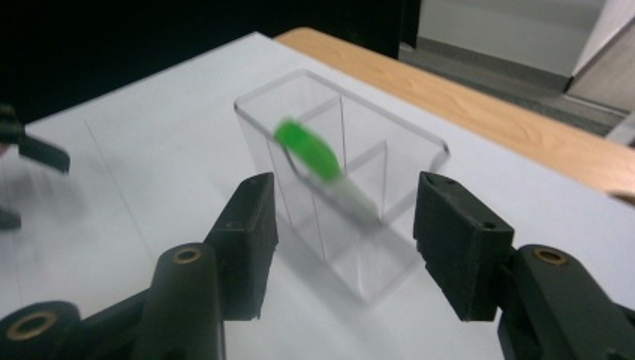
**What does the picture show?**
A gripper's two dark jaws are on either side of a clear divided container with a green-topped object inside, on a white surface.

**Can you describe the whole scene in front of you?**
A clear plastic container with dividers stands on a white surface, with a slightly blurred object with a green end leaning inside it. Your two black gripper jaws reach in from the bottom, and part of another dark device shows at the left. A wood-toned edge and a pale wall are visible behind.

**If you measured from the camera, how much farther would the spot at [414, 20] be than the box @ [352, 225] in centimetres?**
158.9 cm

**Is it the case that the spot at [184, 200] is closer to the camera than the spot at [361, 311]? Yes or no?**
no

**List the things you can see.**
Clear divided container, green-ended object, black gripper jaws, white surface, wood-toned edge

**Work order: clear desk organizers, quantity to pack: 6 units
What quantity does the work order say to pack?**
6 units

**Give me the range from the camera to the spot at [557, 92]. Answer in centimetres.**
139.3 cm

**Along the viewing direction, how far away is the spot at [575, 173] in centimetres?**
29.3 cm

